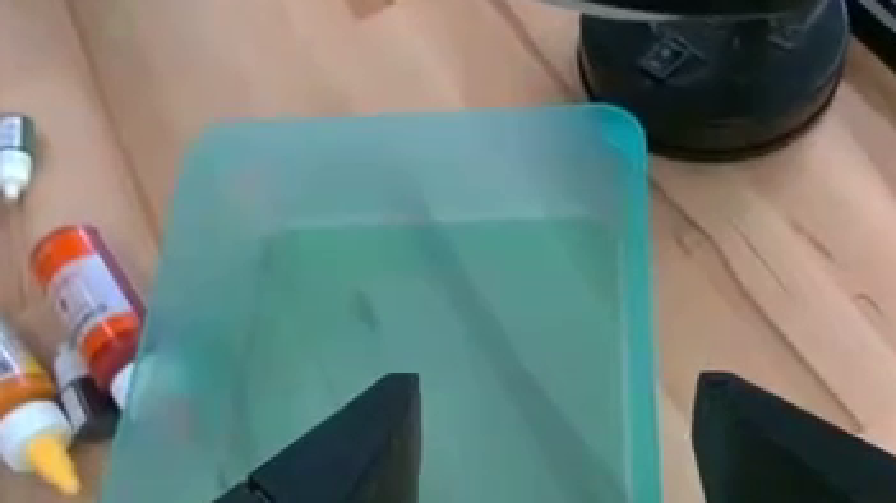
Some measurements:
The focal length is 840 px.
[INFO] the translucent teal tray near (417,243) L/R of the fingertips: Left
[INFO] remaining TCP advance to the translucent teal tray near (417,243): 0.274 metres
